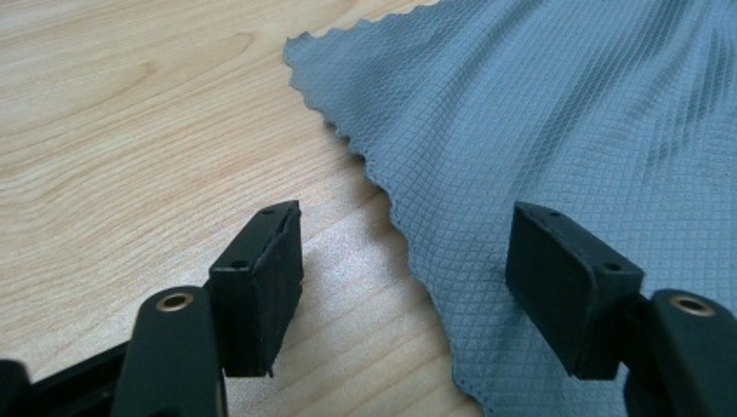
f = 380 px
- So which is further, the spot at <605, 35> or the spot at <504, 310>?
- The spot at <605, 35>.
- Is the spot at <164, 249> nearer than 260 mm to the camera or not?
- Yes.
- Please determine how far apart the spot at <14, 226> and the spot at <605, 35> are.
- 230 mm.
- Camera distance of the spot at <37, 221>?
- 116 mm.
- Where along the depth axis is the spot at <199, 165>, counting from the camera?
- 127 mm.
